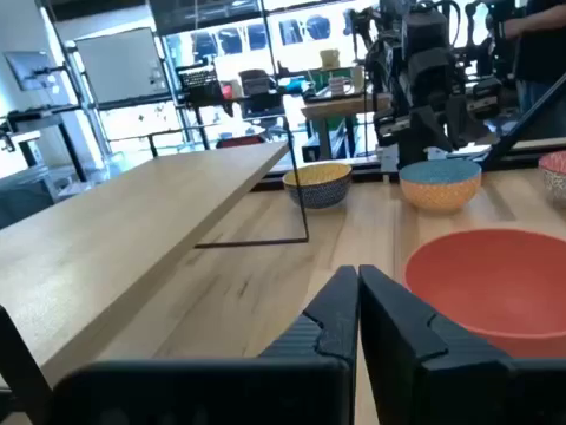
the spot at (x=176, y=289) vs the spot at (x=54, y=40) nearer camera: the spot at (x=176, y=289)
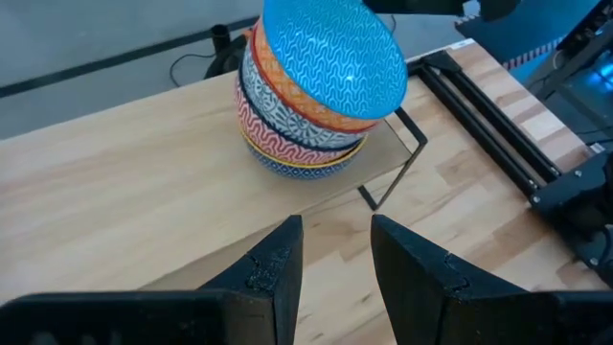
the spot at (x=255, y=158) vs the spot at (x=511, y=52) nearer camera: the spot at (x=255, y=158)
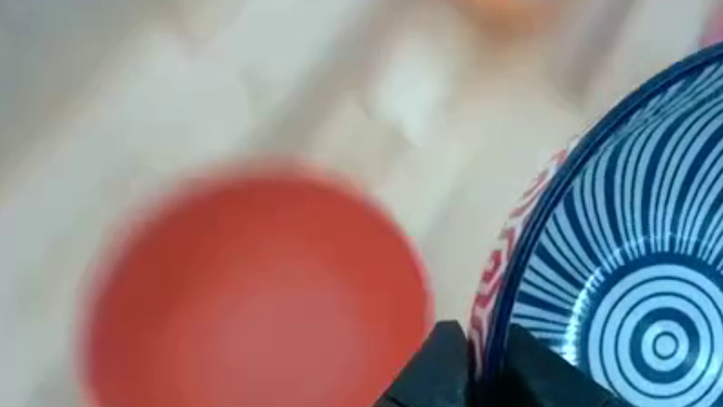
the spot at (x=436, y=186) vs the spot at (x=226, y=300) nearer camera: the spot at (x=226, y=300)
